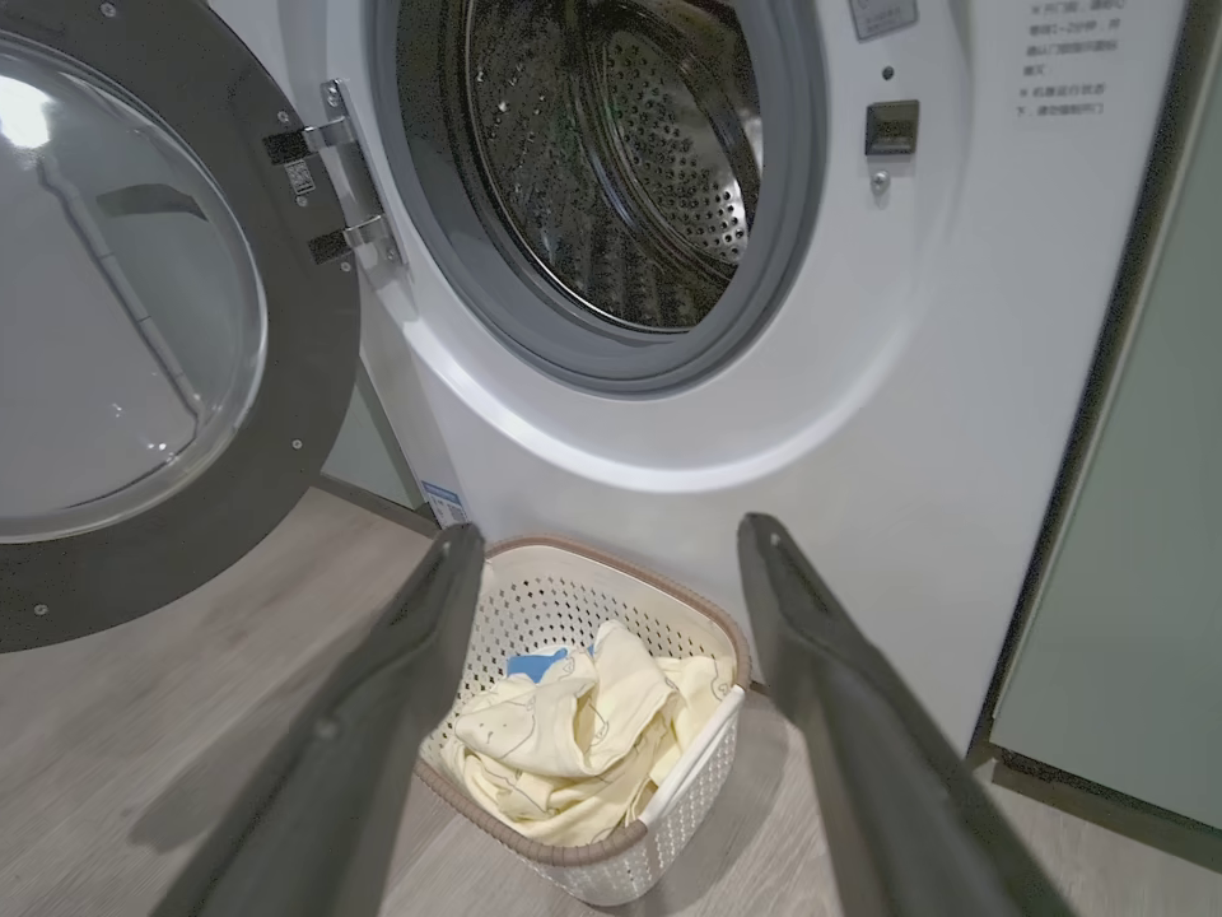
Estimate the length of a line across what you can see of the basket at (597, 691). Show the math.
Physical size ≈ 24.7 cm
Edge pixels: (536, 870), (640, 570)
Size in pixels = √((640 - 536)² + (870 - 570)²) = 318 px
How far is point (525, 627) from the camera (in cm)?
66.5
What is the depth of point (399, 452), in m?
0.76
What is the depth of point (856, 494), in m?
0.38
